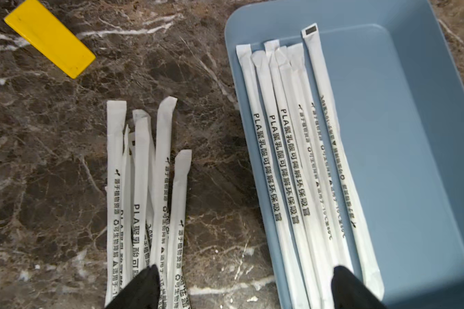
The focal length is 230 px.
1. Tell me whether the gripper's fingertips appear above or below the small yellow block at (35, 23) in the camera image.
below
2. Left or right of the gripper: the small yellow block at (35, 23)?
left
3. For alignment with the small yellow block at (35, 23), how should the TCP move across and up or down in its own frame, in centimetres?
left: 16.8 cm and up: 8.7 cm
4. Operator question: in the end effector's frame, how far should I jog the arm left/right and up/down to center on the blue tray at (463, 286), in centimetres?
right: 19.1 cm and down: 10.1 cm
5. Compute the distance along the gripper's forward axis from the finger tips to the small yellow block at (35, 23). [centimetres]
14.9 cm
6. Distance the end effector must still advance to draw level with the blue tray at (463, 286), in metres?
0.061 m
